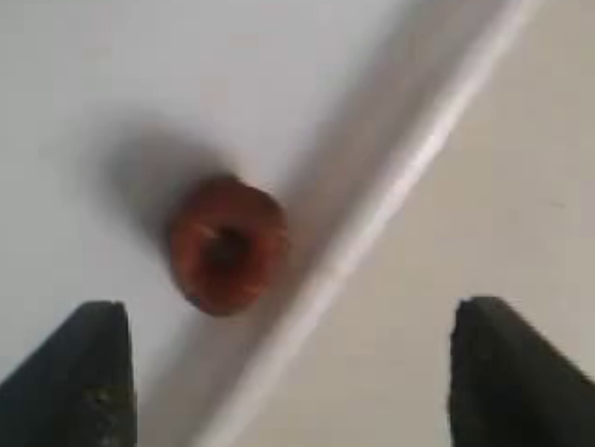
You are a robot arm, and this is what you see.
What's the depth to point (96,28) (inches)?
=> 6.6 inches.
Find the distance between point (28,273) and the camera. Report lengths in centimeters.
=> 18.3 centimeters.
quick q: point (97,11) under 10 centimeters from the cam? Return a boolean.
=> False
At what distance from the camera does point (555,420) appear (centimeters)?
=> 8.9 centimeters.
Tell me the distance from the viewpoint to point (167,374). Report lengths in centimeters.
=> 19.4 centimeters.
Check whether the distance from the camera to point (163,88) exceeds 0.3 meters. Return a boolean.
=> False
